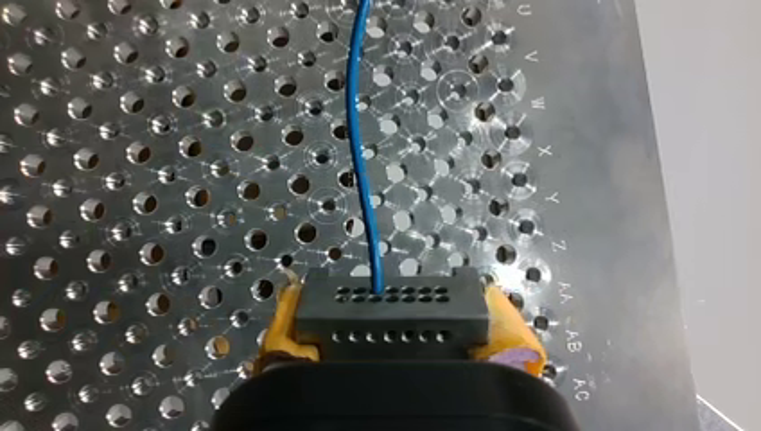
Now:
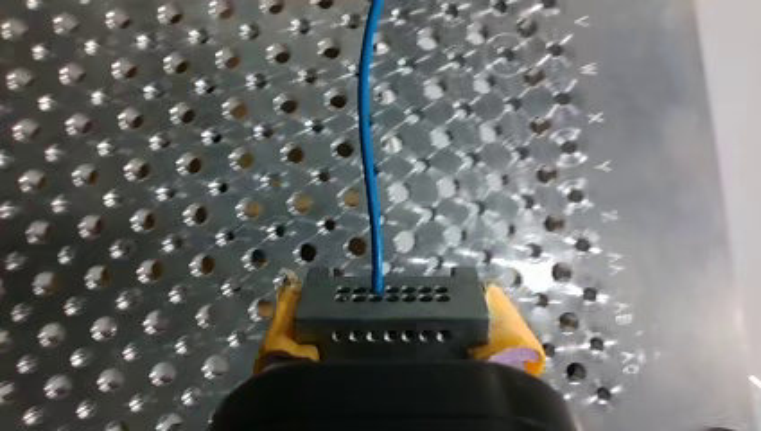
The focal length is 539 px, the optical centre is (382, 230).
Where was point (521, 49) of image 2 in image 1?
[472, 84]
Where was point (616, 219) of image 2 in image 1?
[566, 249]
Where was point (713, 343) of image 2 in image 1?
[661, 366]
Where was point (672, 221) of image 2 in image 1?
[620, 249]
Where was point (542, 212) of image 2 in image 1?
[496, 243]
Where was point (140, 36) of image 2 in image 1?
[95, 76]
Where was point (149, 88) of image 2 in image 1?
[104, 128]
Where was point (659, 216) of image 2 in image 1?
[608, 244]
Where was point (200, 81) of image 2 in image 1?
[155, 120]
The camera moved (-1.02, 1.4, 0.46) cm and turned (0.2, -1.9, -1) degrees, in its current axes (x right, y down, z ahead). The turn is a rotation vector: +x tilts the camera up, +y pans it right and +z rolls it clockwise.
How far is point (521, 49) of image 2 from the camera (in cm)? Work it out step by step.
Match in image 1: (472, 84)
Lens distortion: small
Corrected for the turn = (472, 84) rotated by (-0.2, 1.9, 1) degrees = (493, 87)
Parallax in y = 87 - 49 = 38 px
Pixels from centre = 87 - 230 = -143 px
Depth = (focal length * move down - pixels from centre * move ahead) / parallax = (539 * 1.4 - (-143) * 0.46) / 38 = (754.6 - (-65.78)) / 38 = 820.38 / 38 = 21.6 cm
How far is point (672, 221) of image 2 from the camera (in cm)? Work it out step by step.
Match in image 1: (620, 249)
Lens distortion: small
Corrected for the turn = (620, 249) rotated by (-0.2, 1.9, 1) degrees = (641, 256)
Parallax in y = 256 - 221 = 35 px
Pixels from centre = 256 - 230 = 26 px
Depth = (focal length * move down - pixels from centre * move ahead) / parallax = (539 * 1.4 - 26 * 0.46) / 35 = (754.6 - 11.96) / 35 = 742.64 / 35 = 21.2 cm
